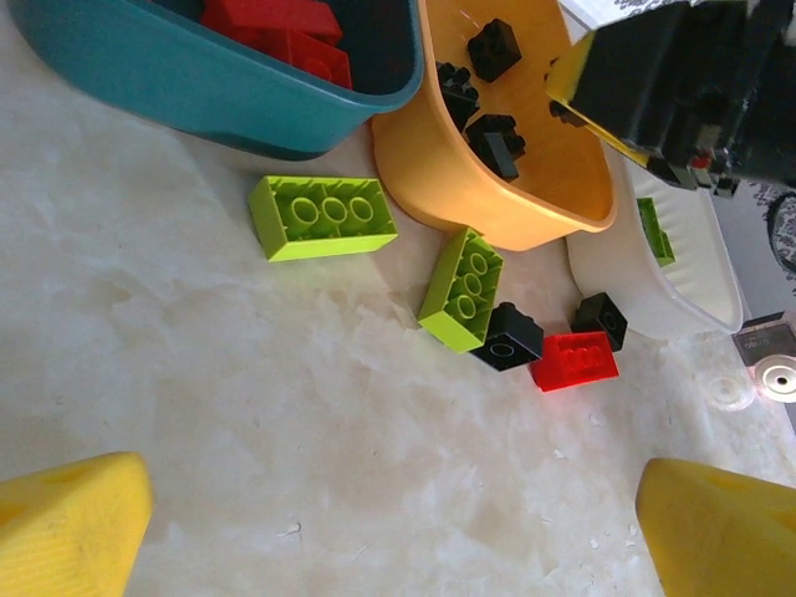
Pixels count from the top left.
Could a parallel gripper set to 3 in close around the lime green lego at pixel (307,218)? Yes.
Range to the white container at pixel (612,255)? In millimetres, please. 341 mm.
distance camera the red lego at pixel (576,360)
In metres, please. 0.302 m.
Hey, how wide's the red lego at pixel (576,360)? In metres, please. 0.031 m.
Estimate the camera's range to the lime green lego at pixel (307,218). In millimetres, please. 219 mm.
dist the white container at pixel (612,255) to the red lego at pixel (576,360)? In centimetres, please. 8.8 cm.
